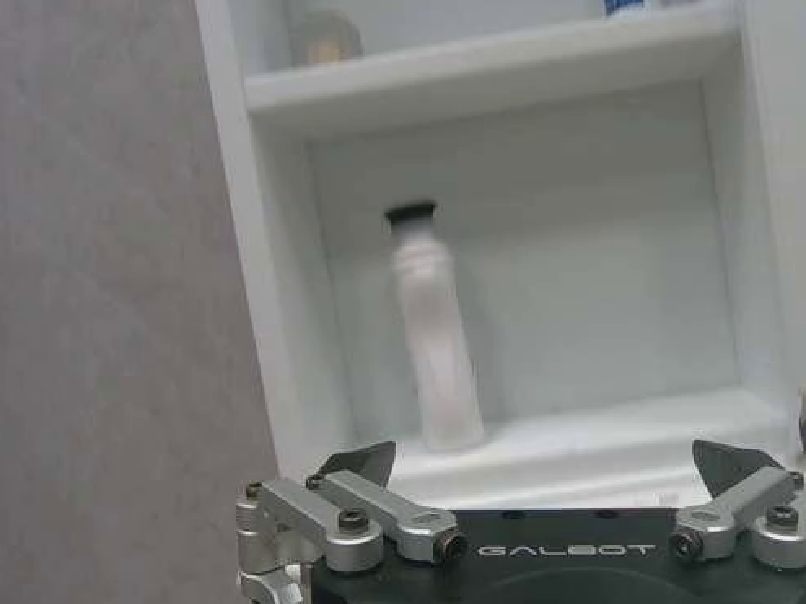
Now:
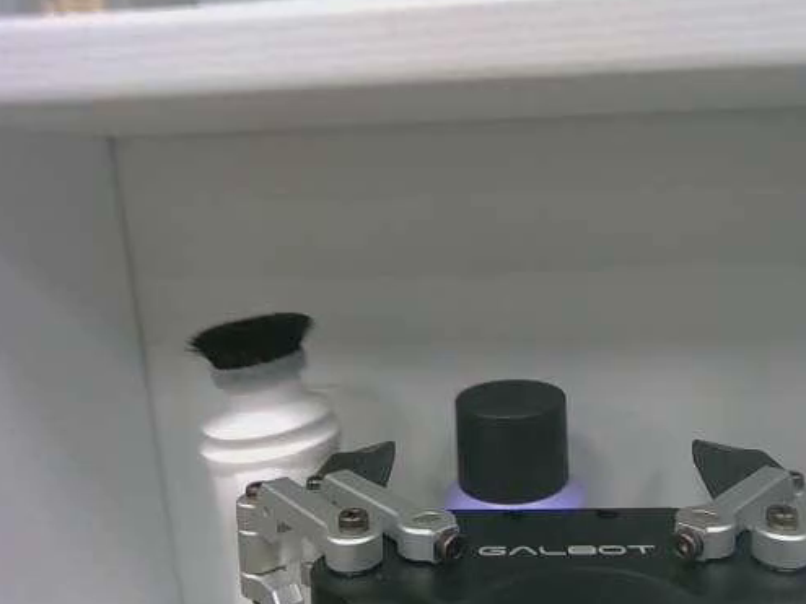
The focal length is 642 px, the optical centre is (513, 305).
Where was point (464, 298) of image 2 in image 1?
[505, 203]
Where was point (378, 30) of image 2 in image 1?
[480, 53]
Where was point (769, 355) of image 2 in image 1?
[670, 213]
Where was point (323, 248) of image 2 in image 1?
[427, 186]
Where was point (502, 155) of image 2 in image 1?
[517, 125]
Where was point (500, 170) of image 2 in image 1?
[517, 133]
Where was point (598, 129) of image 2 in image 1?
[564, 107]
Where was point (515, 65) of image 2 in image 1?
[532, 60]
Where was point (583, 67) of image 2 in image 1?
[557, 58]
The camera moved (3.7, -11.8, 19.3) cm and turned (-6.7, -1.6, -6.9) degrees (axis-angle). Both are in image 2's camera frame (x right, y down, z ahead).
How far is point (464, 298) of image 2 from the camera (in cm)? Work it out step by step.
Match in image 1: (505, 203)
Lens distortion: small
With the camera's turn undone = (505, 203) rotated by (6.7, 1.6, 6.9) degrees = (540, 125)
Parallax in y = 125 - 298 = -173 px
Pixels from centre = 125 - 305 = -180 px
Depth = (focal length · move down - pixels from centre · move ahead) / parallax = (642 · (-11.8) - (-180) · 19.3) / (-173) = (-7575.6 - (-3474)) / (-173) = -4101.6 / (-173) = 23.7 cm
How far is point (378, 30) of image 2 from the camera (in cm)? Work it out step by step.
Match in image 1: (480, 53)
Lens distortion: small
With the camera's turn undone = (480, 53) rotated by (6.7, 1.6, 6.9) degrees = (533, -39)
Parallax in x = 533 - 378 = 155 px
Pixels from centre = 533 - 513 = 20 px
Depth = (focal length · move right - pixels from centre · move ahead) / parallax = (642 · 3.7 - 20 · 19.3) / 155 = (2375.4 - 386) / 155 = 1989.4 / 155 = 12.8 cm
